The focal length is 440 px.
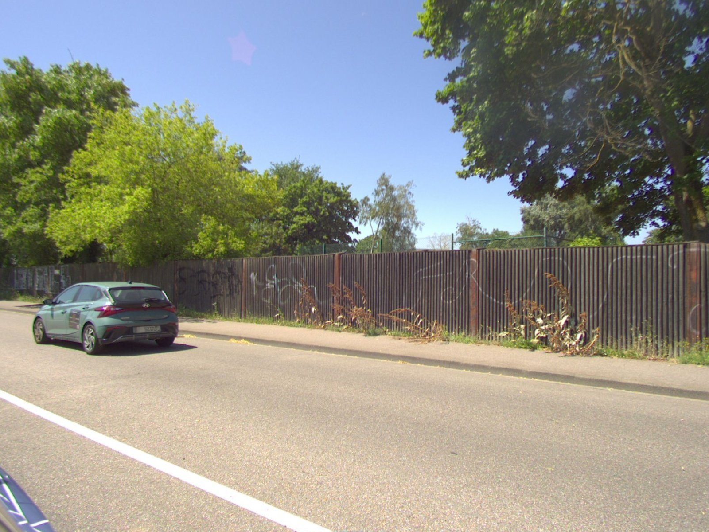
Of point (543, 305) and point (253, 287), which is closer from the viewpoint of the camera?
point (543, 305)

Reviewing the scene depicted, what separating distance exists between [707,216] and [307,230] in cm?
5667

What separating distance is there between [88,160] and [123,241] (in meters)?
4.83

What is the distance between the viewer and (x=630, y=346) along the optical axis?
8.28 meters

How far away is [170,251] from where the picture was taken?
17713mm

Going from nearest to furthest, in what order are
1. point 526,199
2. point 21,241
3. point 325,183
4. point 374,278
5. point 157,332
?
point 157,332 < point 374,278 < point 526,199 < point 21,241 < point 325,183

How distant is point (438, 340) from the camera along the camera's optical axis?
32.8 feet

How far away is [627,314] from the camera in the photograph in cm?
836

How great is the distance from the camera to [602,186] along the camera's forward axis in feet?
51.8

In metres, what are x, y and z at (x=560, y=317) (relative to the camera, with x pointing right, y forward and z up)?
(4.20, 9.03, -1.03)

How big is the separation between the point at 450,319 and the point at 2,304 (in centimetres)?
2590

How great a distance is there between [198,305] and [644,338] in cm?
854

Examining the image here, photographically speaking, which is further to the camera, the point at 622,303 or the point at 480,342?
the point at 480,342

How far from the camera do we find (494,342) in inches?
376

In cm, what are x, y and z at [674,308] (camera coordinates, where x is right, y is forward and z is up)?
(569, 788, -74)

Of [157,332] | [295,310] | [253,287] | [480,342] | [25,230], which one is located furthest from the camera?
[25,230]

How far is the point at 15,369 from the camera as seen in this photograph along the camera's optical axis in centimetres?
726

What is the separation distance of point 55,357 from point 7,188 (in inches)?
717

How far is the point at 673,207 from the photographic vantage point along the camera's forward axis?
1880 centimetres

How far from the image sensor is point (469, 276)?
10.2m

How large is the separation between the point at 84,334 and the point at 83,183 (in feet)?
42.6

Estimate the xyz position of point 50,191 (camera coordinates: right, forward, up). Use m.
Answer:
(-15.10, 21.92, 3.59)

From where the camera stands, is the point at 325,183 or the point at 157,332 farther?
the point at 325,183
